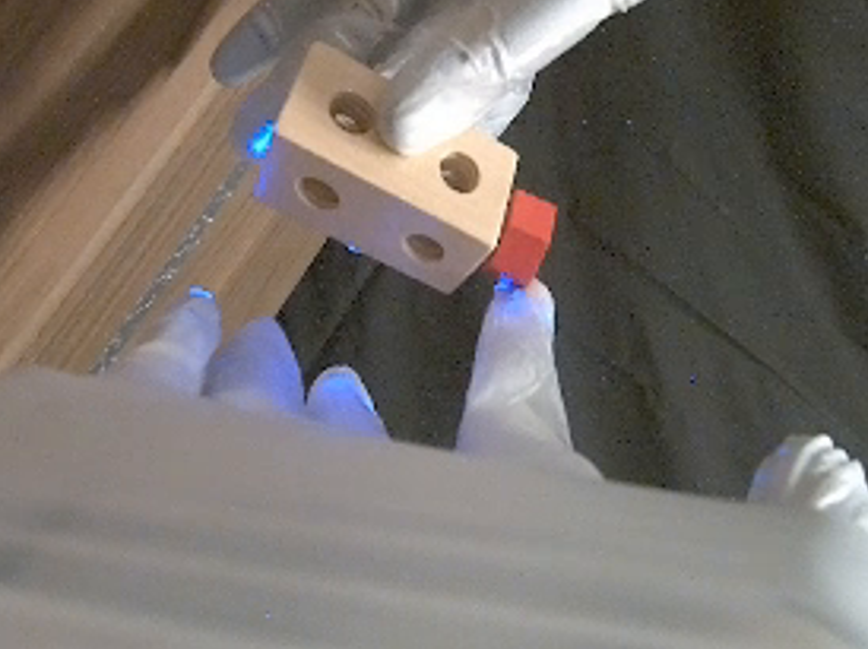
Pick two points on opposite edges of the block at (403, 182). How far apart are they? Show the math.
Actual size ≈ 6.3 cm
Endpoints: (276, 114), (499, 234)
Size in the image = √((499 - 276)² + (234 - 114)²) = 253 px
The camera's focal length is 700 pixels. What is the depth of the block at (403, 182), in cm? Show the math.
Depth = focal length · actual size / size in the image = 700 · 6.3 / 253 = 17.4 cm
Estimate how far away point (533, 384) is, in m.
0.130
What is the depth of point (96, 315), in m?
0.337
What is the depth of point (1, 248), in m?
0.248
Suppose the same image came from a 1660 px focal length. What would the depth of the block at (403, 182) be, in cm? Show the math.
Depth = focal length · actual size / size in the image = 1660 · 6.3 / 253 = 41.3 cm
